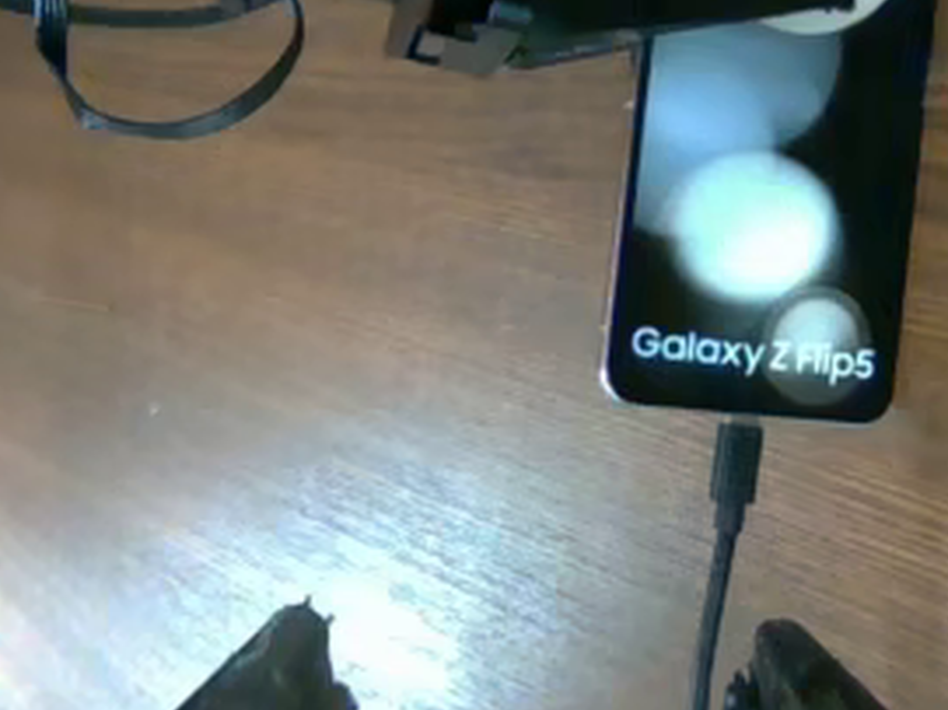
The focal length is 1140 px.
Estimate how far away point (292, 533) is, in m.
0.411
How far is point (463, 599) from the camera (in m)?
0.358
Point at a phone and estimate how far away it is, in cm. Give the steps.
Position in the image: (778, 103)
Edge pixels: (649, 45), (924, 76)
Apparent size = sqrt((924 - 649)^2 + (76 - 45)^2) = 277 px
Actual size ≈ 6.7 cm
Depth = focal length * actual size / apparent size = 1140 * 6.7 / 277 = 27.6 cm
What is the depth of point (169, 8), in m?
0.477
